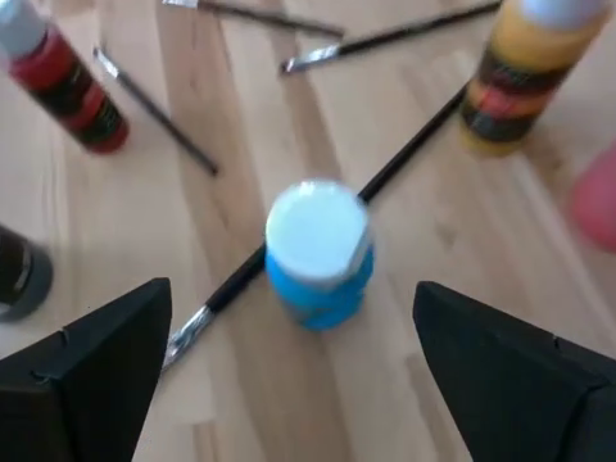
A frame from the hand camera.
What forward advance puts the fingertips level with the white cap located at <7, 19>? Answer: Around 9.6 centimeters to go.
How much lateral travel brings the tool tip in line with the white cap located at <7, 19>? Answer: Maybe 11.5 centimeters to the left.
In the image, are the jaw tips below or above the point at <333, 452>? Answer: In the image, the jaw tips are above the point at <333, 452>.
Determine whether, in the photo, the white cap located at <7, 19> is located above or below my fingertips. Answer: The white cap located at <7, 19> appears above the fingertips in the photo.
